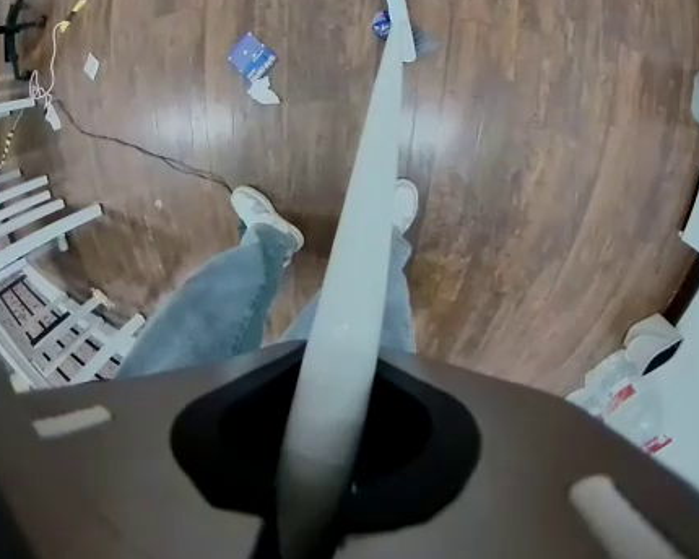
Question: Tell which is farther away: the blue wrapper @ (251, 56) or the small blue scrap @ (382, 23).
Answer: The blue wrapper

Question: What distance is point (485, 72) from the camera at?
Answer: 40.4 cm

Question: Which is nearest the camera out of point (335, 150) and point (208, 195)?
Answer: Point (335, 150)

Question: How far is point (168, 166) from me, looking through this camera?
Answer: 67.3 cm

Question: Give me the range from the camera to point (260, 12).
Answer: 36.4 cm

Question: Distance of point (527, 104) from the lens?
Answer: 43.0 cm

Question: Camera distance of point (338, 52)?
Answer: 42.3 cm

